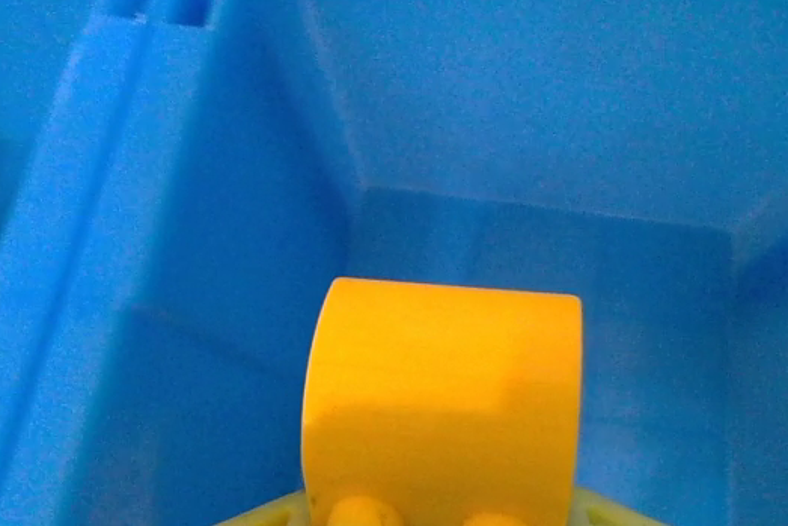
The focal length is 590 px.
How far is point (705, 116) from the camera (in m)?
0.141
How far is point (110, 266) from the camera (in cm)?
8.4
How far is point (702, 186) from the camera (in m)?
0.169
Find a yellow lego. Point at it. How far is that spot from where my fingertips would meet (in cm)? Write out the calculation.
Where the fingertips would meet: at (434, 525), depth ≈ 9.3 cm
Yellow lego: at (440, 416), depth ≈ 6.8 cm
Ahead = object depth - fingertip depth = 6.8 - 9.3 = -2.5 cm
Right of the fingertips ≈ 0.0 cm
Down from the fingertips ≈ -2.2 cm
Distance = √(ahead² + right² + down²) = √((-2.5)² + 0.0² + (-2.2)²) = 3.3 cm
